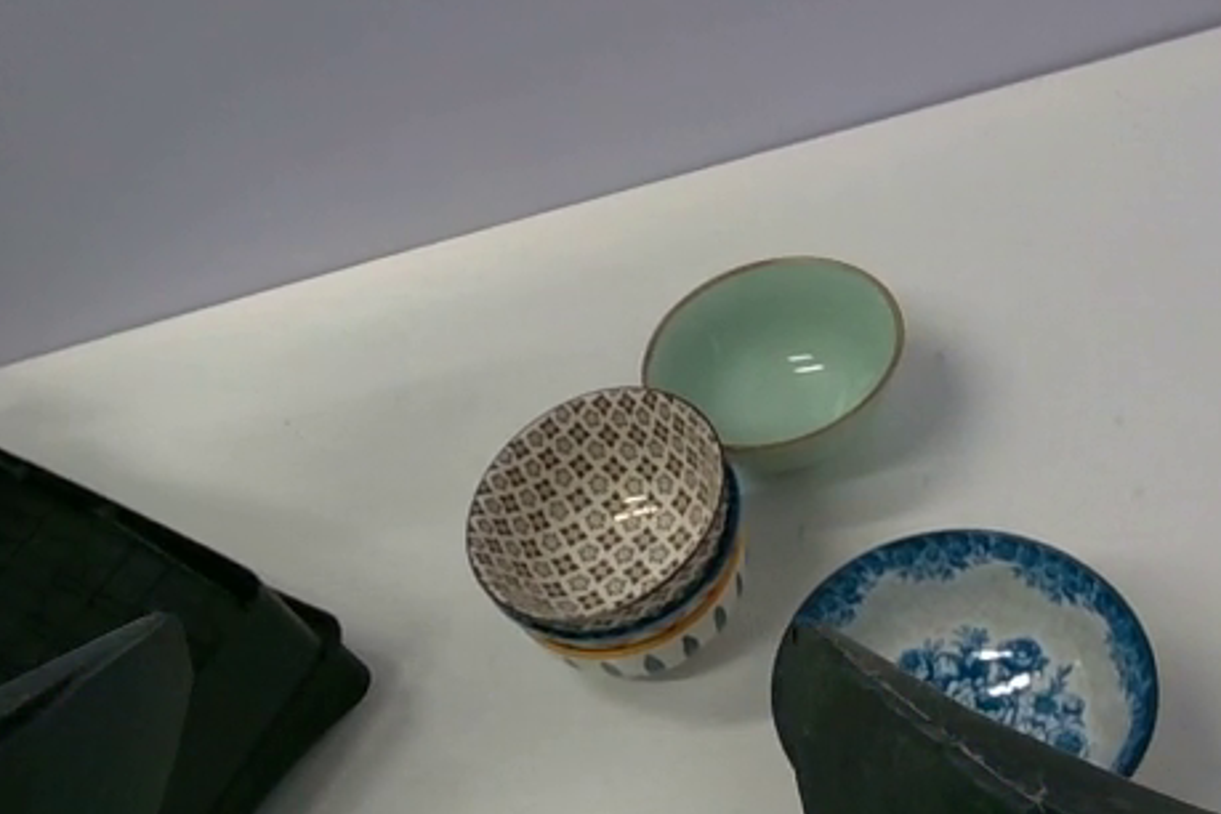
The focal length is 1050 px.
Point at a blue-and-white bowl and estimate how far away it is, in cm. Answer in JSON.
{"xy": [993, 615], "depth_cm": 38.4}
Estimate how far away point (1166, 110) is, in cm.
55.7
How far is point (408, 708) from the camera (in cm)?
52.2
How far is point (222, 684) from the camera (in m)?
0.438
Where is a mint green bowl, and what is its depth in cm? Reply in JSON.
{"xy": [780, 349], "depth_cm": 51.9}
